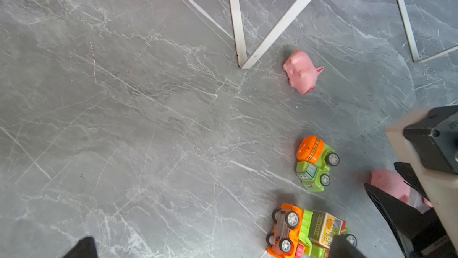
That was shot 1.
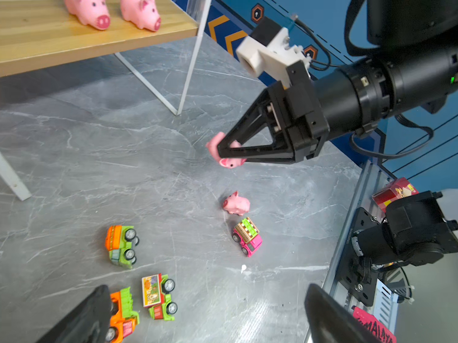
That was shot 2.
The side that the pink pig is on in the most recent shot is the left.
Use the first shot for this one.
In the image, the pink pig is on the right.
